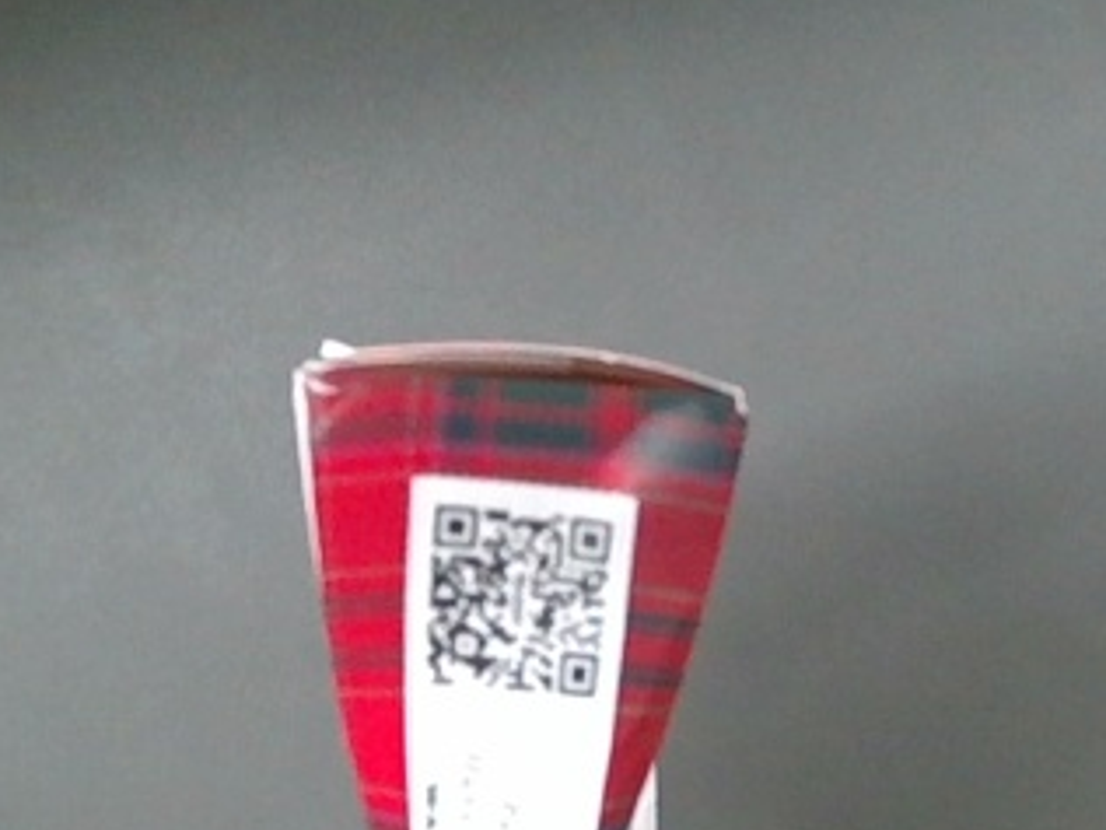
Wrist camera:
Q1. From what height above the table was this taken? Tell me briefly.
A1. The camera is at 504 mm.

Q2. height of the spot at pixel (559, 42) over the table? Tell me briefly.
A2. Its height is 0 mm.

